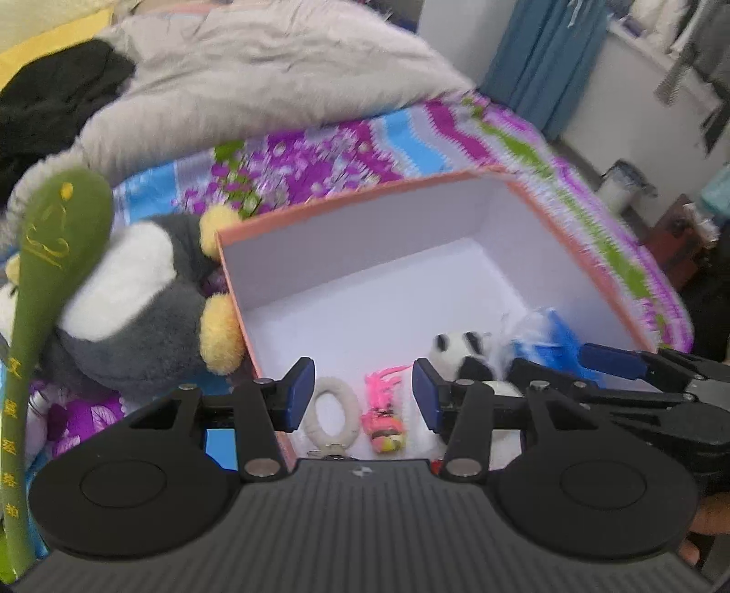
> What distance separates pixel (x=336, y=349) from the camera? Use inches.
Depth: 12.8 in.
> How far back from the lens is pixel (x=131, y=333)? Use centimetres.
The camera is 20.1 cm from pixel (x=131, y=333).
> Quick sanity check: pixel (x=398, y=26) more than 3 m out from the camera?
No.
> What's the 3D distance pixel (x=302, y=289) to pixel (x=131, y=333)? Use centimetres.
Roughly 18.3 cm in a straight line.
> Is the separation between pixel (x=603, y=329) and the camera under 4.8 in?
No.
